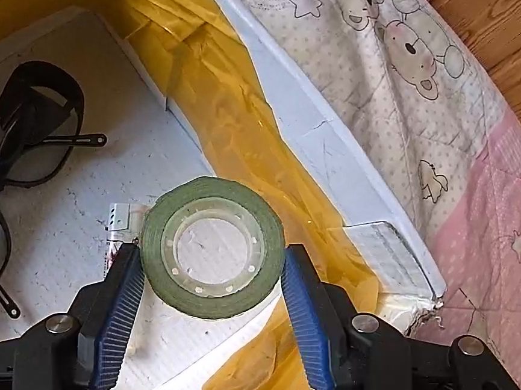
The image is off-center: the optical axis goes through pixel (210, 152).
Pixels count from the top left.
Give the position of the green tape roll in the camera frame (x forward, y right, z down), in inches.

(4.9, -0.1, 0.5)

